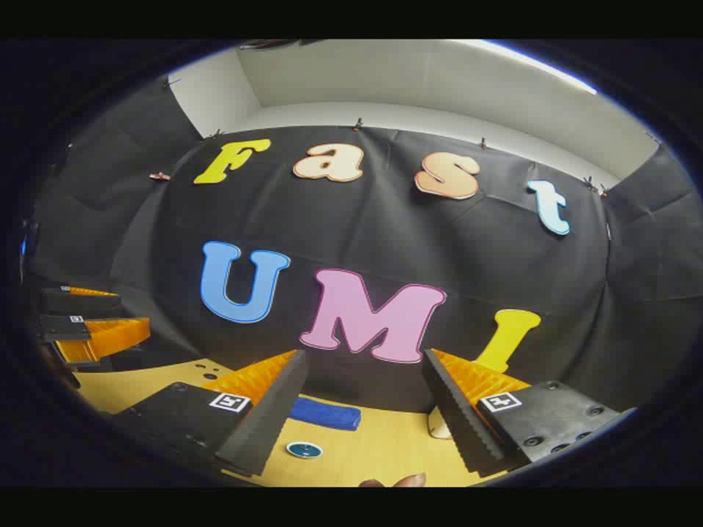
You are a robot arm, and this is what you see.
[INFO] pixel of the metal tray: not found
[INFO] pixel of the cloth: (326, 414)
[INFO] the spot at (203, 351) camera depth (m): 0.720
